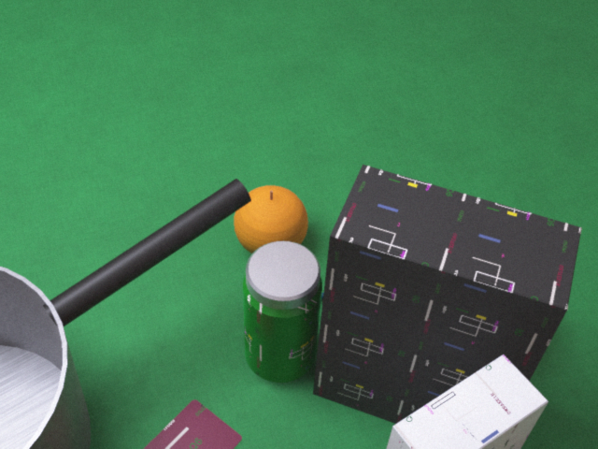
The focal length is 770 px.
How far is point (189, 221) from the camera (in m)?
0.582
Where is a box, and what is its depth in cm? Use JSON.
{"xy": [434, 292], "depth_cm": 48.8}
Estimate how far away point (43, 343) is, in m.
0.628
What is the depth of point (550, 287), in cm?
46.4
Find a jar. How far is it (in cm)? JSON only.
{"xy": [281, 311], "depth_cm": 56.7}
